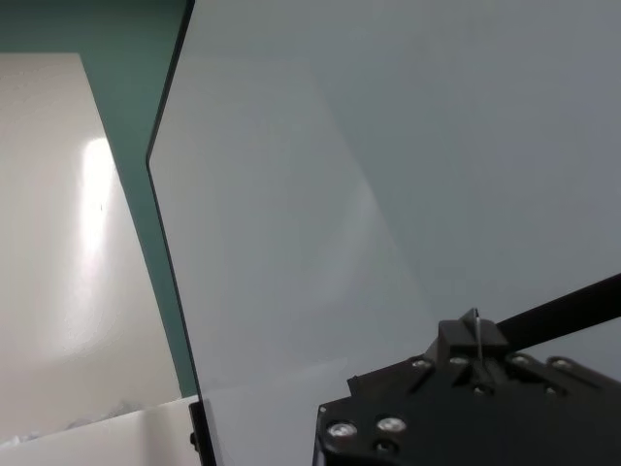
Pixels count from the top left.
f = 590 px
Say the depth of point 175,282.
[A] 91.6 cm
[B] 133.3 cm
[A]
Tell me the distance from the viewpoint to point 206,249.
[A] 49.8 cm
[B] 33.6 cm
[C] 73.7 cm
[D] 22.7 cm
[C]
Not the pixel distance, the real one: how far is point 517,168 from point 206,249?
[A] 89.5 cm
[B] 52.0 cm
[B]
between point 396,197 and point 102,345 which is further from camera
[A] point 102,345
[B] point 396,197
[A]
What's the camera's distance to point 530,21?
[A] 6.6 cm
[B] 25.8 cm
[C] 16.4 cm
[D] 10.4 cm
[B]
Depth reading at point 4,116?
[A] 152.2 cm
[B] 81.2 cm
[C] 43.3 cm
[A]
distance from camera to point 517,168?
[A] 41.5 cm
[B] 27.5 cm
[B]
